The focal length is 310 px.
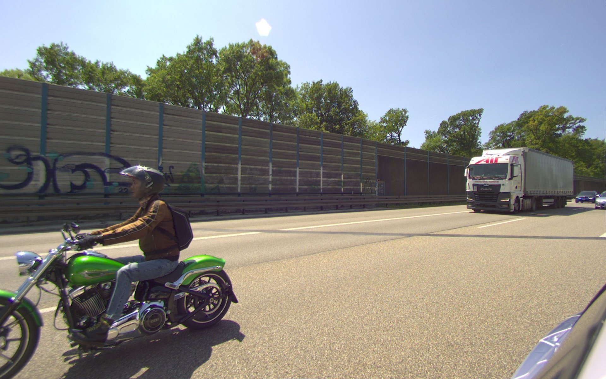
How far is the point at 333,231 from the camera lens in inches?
412

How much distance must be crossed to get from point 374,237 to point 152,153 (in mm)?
10186

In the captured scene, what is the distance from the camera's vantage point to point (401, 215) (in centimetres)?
1685

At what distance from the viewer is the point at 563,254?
7254mm

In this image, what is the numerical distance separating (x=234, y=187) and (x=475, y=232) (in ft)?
36.1

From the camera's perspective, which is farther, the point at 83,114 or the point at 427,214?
the point at 427,214

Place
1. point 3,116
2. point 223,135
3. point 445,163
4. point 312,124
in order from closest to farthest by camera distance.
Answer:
point 3,116 → point 223,135 → point 445,163 → point 312,124

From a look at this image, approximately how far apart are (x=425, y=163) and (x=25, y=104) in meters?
27.6

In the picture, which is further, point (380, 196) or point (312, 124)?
point (312, 124)

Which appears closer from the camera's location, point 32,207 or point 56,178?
point 32,207

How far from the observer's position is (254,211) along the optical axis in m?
16.8

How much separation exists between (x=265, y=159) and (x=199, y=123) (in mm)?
4091

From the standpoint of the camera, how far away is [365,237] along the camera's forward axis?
9.35m

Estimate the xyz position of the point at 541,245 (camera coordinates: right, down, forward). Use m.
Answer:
(6.38, 1.51, 8.26)

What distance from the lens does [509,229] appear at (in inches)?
452

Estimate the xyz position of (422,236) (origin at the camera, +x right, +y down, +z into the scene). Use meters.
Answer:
(3.87, 1.51, 9.80)

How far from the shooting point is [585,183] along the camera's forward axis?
7026cm

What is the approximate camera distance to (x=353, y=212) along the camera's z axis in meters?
18.6

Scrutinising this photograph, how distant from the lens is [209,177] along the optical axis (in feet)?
50.7

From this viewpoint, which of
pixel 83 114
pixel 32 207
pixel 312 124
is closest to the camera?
pixel 32 207

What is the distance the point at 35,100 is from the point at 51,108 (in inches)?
19.4

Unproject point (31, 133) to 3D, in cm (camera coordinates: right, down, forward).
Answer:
(-956, -182, 1121)

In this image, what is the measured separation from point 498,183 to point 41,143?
22.3 m
